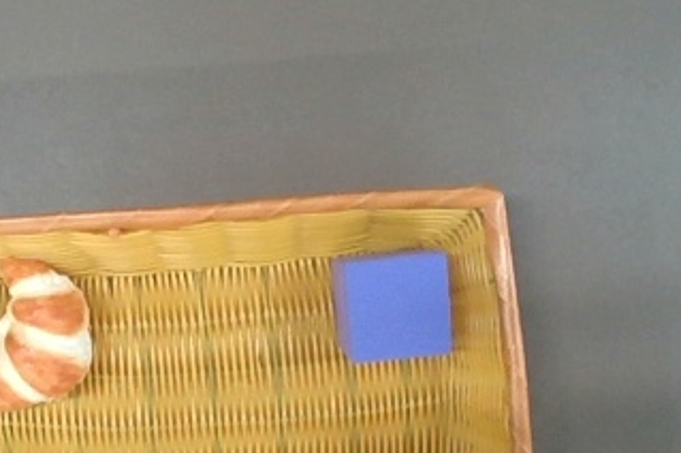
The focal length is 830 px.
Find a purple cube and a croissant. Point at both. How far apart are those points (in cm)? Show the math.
Purple cube: at (393, 300), depth: about 48.6 cm
Croissant: at (33, 360), depth: about 50.4 cm
Gap in the image plane: about 21.9 cm
Depth gap = 50.4 - 48.6 = 1.8 cm
Distance = sqrt(gap in the image plane^2 + depth gap^2) = sqrt(21.9^2 + 1.8^2) = 22.0 cm
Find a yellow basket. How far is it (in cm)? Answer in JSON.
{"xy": [223, 409], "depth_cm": 55.5}
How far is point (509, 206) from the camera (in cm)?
54.7
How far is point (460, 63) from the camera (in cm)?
53.8
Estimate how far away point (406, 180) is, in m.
0.55
